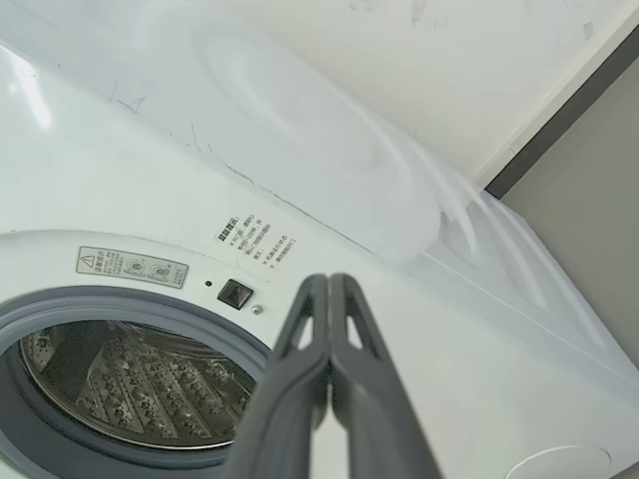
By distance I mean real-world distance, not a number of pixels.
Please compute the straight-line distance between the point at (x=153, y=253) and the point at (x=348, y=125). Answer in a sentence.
Measured point to point, the point at (x=153, y=253) and the point at (x=348, y=125) are 33.9 cm apart.

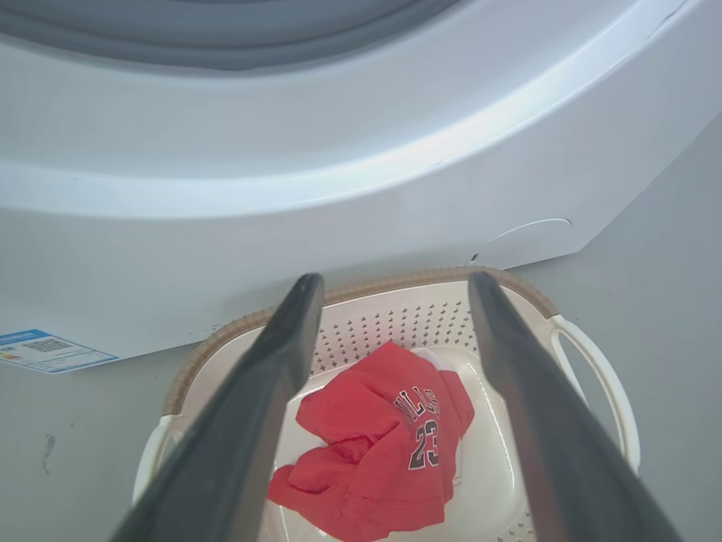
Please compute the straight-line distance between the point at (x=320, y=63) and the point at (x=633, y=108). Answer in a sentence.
Measured point to point, the point at (x=320, y=63) and the point at (x=633, y=108) are 19.4 cm apart.

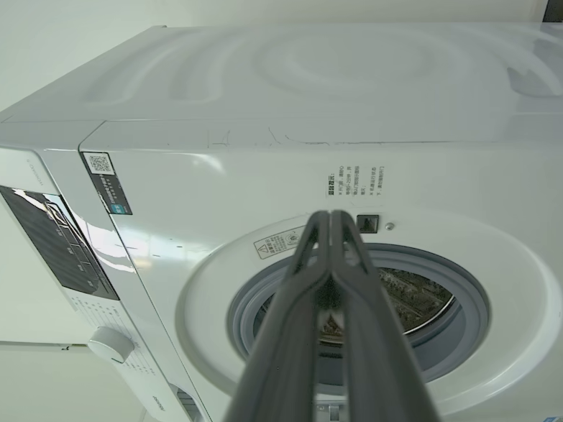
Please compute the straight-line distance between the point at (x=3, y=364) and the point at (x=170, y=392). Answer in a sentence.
Measured point to point, the point at (x=3, y=364) and the point at (x=170, y=392) are 138.0 cm apart.

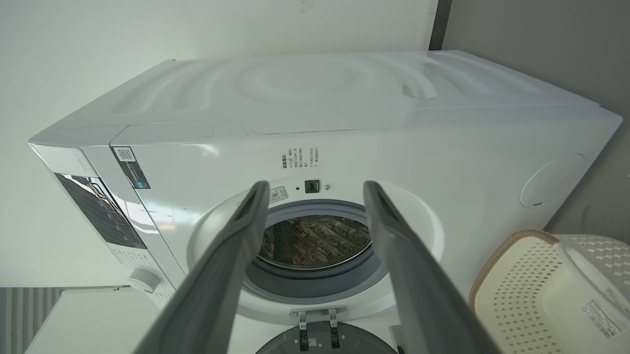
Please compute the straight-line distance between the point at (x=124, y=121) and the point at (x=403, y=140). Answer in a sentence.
Measured point to point, the point at (x=124, y=121) and the point at (x=403, y=140) are 38.0 cm apart.

